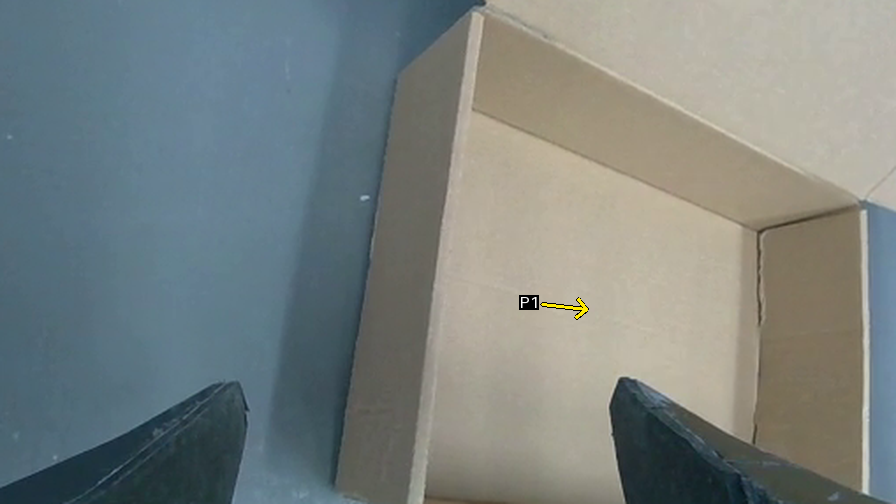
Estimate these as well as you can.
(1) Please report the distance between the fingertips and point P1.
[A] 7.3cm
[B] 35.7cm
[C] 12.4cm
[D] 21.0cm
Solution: D
